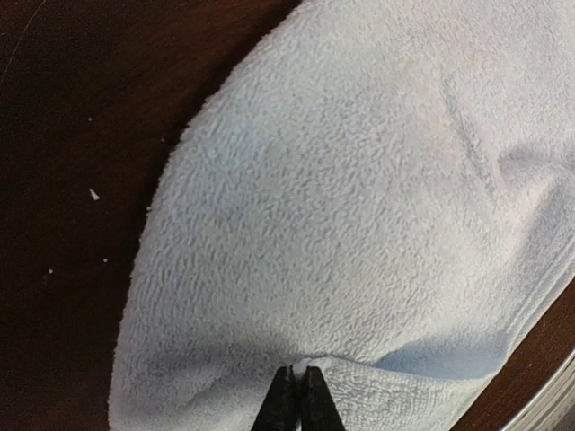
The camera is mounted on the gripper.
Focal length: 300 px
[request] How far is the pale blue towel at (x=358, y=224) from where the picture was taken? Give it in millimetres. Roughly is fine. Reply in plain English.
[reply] It's about 95 mm away.
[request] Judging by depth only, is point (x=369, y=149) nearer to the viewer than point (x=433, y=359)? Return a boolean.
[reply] True
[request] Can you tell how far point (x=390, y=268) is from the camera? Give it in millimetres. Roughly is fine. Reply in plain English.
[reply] Roughly 101 mm from the viewpoint.
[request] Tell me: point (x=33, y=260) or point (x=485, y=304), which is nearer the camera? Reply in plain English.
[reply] Looks like point (x=33, y=260).
